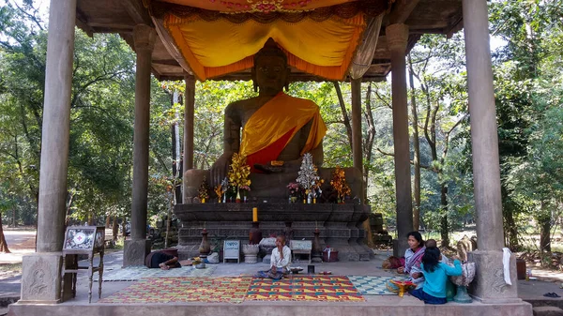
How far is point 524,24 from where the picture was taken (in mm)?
12477

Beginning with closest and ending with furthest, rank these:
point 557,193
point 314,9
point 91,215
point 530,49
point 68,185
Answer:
point 314,9 → point 557,193 → point 530,49 → point 68,185 → point 91,215

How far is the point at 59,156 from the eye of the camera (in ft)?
21.0

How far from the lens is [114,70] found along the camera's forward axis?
17.7 meters

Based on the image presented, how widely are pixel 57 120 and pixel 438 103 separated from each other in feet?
51.4

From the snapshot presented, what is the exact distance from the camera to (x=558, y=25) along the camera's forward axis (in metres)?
12.9

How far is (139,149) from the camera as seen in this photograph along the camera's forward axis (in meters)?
10.1

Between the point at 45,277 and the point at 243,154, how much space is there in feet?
23.5

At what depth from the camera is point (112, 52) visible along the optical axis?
1756 centimetres

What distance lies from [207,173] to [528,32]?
12.1 metres

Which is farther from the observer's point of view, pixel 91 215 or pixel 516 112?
pixel 91 215

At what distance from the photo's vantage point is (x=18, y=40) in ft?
48.3

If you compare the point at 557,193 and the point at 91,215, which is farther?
the point at 91,215

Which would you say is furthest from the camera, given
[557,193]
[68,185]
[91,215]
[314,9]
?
[91,215]

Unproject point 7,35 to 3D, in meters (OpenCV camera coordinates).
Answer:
(-9.41, -4.23, 14.61)

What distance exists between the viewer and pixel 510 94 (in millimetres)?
12922

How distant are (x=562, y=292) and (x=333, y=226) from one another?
4.81 m

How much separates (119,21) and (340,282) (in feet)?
27.6

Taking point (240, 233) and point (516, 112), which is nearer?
point (240, 233)

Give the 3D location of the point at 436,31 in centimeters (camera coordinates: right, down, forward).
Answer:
(425, -347, 1162)

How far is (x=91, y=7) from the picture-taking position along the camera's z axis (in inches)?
404

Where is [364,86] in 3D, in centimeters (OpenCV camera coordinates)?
(420, -360, 2147)

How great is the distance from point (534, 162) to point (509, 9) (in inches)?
189
